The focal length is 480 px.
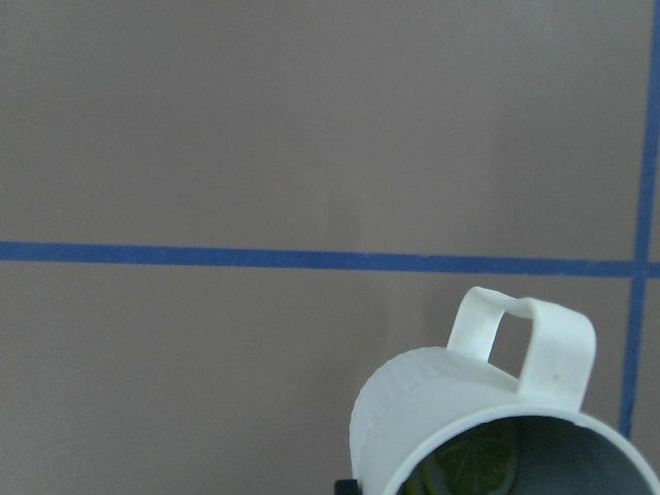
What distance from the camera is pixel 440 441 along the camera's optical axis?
0.142m

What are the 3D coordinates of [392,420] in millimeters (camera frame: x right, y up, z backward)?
(21, -59, -165)

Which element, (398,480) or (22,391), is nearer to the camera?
(398,480)

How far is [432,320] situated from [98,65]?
0.230 meters

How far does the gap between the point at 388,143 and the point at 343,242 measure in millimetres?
61

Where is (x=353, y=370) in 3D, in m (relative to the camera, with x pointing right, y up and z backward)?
(0.013, -0.069, -0.274)

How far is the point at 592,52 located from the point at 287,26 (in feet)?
0.577

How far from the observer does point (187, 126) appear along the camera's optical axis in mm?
259

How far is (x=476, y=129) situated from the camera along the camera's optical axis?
0.895ft

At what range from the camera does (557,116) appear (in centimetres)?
27.6

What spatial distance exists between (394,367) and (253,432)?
0.106 m

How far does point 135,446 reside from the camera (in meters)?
0.265

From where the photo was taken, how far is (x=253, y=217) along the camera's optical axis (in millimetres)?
265

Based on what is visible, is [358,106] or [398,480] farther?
[358,106]

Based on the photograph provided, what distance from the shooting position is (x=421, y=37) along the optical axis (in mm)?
267

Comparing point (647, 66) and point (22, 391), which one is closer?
point (22, 391)

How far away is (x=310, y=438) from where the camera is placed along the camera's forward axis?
0.897 ft

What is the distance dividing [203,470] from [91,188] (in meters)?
0.168

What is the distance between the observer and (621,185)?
0.924 ft

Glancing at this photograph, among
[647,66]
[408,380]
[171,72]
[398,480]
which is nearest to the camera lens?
[398,480]

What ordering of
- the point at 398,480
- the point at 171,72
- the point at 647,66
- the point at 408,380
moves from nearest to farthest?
the point at 398,480 < the point at 408,380 < the point at 171,72 < the point at 647,66

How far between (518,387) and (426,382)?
0.032m

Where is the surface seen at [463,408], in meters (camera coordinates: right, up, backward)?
(0.042, -0.050, -0.152)
